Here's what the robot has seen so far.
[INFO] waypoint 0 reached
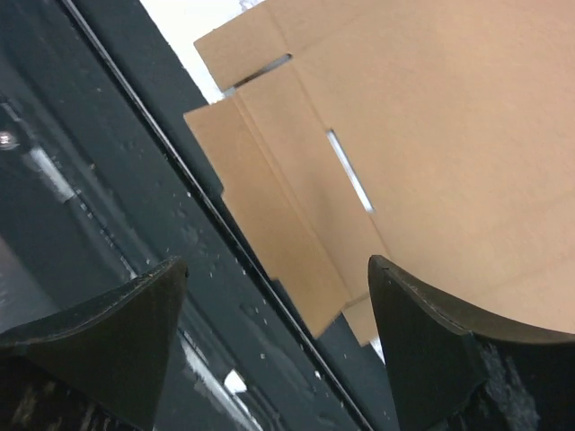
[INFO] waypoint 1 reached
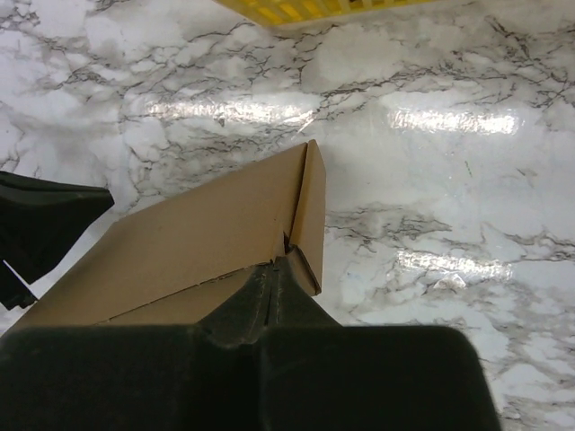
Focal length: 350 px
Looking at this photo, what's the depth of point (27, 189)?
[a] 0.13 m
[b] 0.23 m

b

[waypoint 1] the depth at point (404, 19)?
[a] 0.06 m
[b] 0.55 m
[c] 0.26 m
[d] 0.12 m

c

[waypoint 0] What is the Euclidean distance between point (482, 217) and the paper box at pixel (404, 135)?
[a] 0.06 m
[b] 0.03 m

a

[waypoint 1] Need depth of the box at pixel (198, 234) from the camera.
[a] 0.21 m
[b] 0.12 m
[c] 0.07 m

a

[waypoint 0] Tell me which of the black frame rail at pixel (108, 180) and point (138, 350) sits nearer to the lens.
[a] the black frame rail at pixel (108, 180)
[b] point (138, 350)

b

